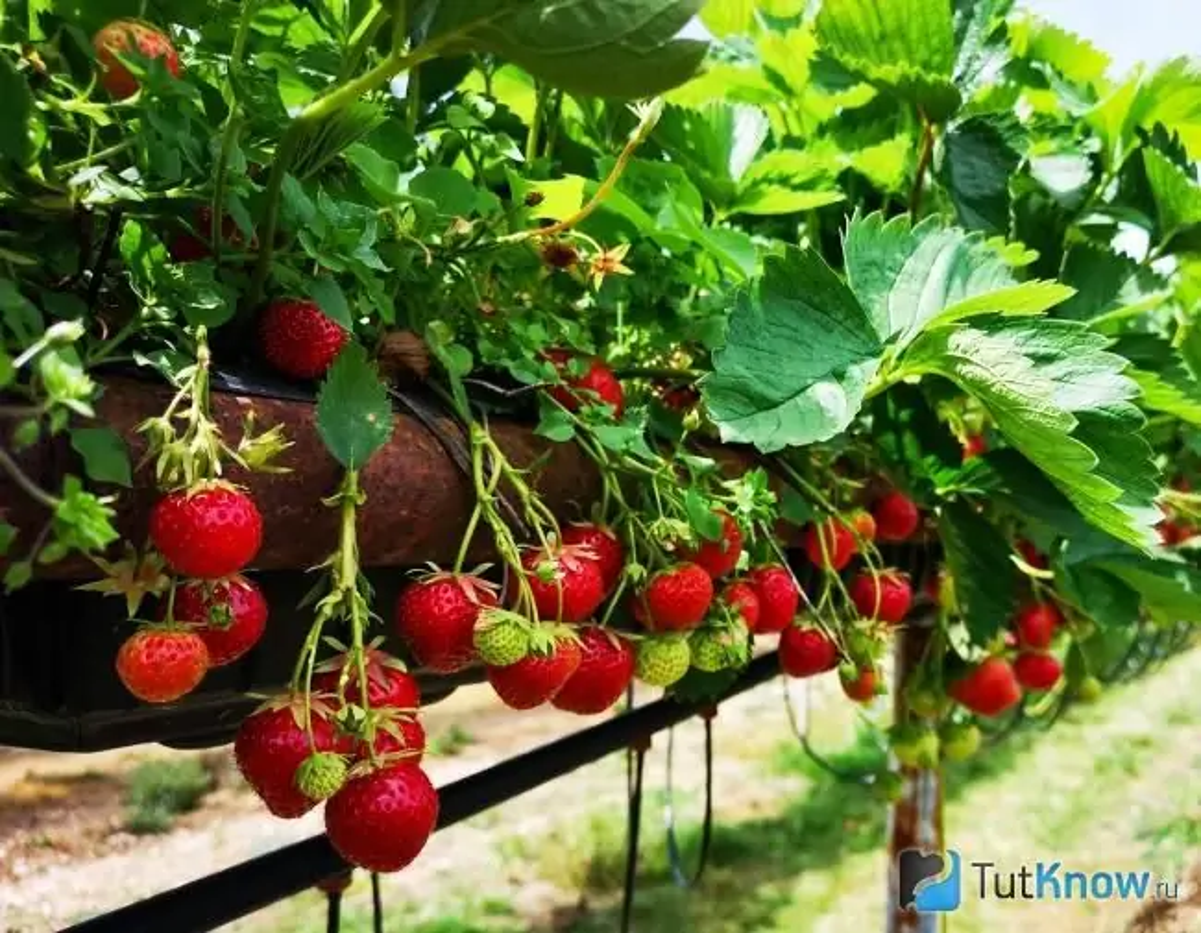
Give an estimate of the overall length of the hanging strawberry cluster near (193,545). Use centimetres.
About 10.2 cm.

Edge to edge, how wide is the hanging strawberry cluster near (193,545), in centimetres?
Roughly 4.1 cm.

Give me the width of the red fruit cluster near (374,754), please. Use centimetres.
Something like 5.7 cm.

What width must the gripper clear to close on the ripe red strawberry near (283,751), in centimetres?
roughly 3.3 cm

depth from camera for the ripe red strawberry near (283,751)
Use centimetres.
The camera is 53.7 cm from the ripe red strawberry near (283,751).

